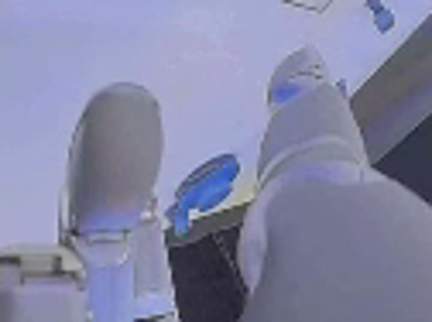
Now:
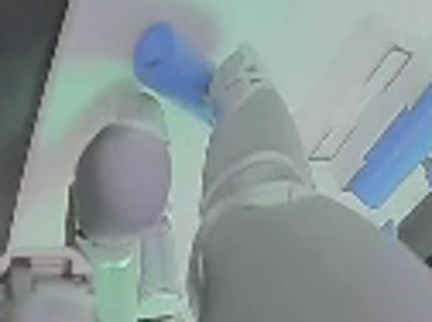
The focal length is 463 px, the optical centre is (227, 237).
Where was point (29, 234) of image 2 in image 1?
out of view
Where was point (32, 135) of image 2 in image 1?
out of view
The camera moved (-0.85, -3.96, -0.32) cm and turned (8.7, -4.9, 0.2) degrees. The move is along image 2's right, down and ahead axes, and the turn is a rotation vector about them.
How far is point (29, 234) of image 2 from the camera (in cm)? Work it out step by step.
Match in image 1: out of view, so can't triangulate
Depth ≈ 15.2 cm
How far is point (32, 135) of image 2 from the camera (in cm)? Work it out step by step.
Match in image 1: out of view, so can't triangulate
Depth ≈ 12.7 cm
